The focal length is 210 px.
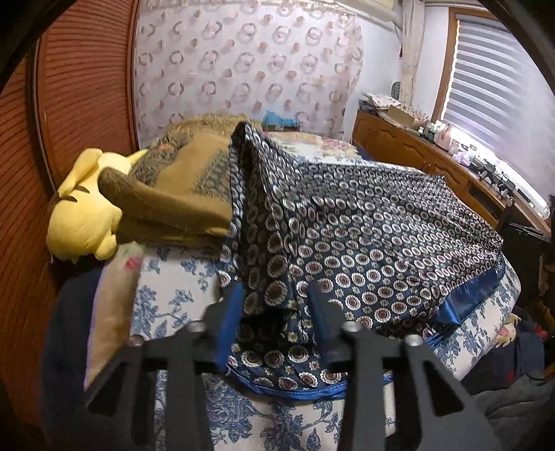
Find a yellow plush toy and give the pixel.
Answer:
(83, 215)

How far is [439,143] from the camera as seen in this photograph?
1.327 metres

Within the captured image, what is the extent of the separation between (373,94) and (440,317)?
2386mm

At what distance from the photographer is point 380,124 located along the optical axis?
1736mm

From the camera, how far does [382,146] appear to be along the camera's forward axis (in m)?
1.768

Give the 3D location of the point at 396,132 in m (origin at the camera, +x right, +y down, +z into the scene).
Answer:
(1.092, -0.891, 1.553)

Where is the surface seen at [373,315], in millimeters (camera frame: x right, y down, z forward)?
(84, 72, 159)

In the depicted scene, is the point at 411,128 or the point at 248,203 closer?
the point at 248,203

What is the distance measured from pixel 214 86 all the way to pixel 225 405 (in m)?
2.145

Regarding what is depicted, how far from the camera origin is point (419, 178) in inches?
16.44

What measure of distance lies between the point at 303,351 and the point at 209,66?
7.017 ft

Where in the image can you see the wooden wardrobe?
(69, 103)

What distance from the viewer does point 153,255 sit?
0.195 metres

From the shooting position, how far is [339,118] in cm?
203.3

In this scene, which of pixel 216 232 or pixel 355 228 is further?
pixel 355 228

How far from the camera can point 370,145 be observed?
1955 mm

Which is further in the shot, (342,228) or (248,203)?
(342,228)

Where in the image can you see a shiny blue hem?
(469, 298)

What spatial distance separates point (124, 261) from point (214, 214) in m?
0.426

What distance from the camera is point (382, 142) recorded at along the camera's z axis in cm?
176.5

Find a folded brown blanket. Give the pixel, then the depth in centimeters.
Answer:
[180,191], 19.4 centimeters
